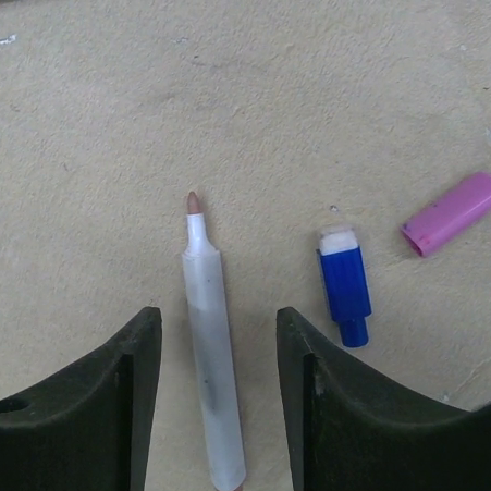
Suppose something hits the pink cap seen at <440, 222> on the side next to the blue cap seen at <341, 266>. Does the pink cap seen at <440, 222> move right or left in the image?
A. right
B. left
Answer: A
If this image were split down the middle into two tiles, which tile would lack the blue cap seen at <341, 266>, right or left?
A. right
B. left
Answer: B
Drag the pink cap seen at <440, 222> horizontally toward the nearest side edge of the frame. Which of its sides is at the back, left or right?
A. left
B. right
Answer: A
